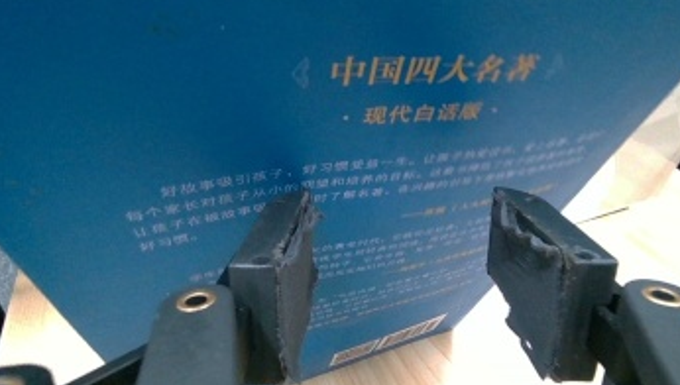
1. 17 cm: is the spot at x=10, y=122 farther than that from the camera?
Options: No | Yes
No
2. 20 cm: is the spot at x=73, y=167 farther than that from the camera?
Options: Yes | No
No
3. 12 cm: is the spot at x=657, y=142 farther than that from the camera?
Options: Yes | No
Yes
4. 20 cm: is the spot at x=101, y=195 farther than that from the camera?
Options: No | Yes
No
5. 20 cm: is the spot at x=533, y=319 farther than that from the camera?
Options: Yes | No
No
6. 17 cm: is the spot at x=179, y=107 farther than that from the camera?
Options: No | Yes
No
